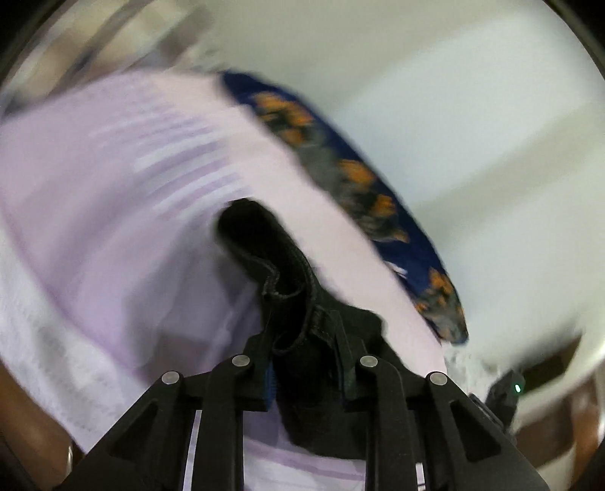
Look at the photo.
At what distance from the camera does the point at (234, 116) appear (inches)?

Close to 11.7 in.

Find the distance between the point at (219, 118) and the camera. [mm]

The point at (219, 118) sits about 261 mm away.

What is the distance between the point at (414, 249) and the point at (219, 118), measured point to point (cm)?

Looks like 50.7 cm.

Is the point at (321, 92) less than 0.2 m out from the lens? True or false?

False.

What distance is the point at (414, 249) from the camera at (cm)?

Close to 53.1 cm.

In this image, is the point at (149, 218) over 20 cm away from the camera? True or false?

False.

